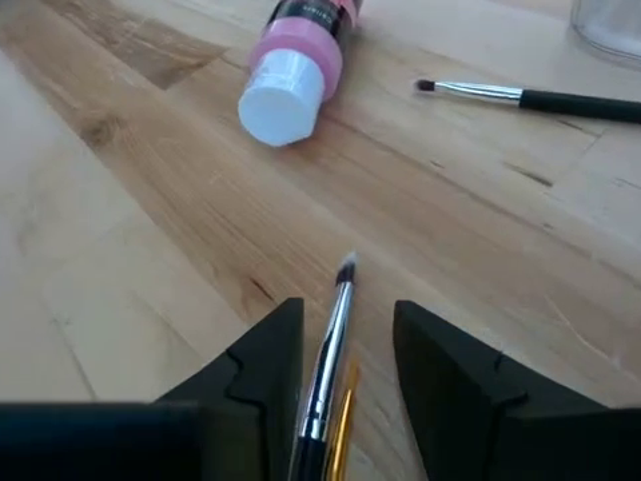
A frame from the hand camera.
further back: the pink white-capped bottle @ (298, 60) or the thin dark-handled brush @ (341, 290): pink white-capped bottle
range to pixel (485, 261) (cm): 12.1
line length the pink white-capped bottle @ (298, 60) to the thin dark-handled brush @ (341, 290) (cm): 8.1
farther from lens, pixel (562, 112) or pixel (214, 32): pixel (214, 32)
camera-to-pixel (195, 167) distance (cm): 16.8
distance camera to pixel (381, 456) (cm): 9.8
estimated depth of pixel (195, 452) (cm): 3.6
